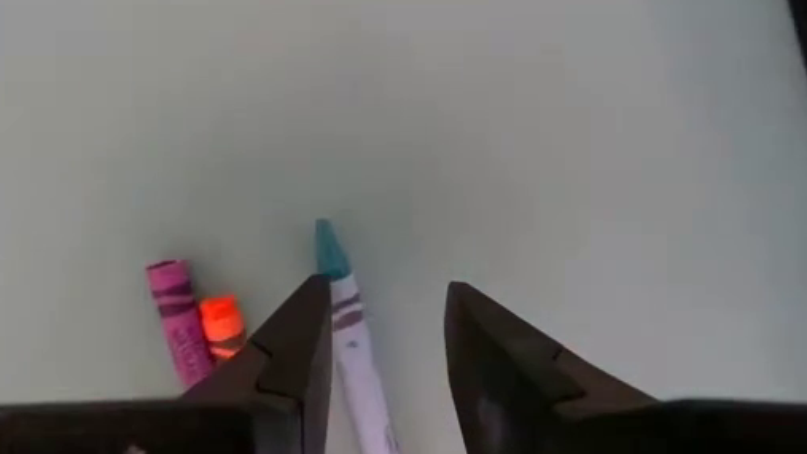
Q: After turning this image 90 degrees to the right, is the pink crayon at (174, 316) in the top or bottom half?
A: top
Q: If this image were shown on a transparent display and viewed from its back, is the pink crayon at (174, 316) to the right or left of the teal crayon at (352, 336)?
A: right
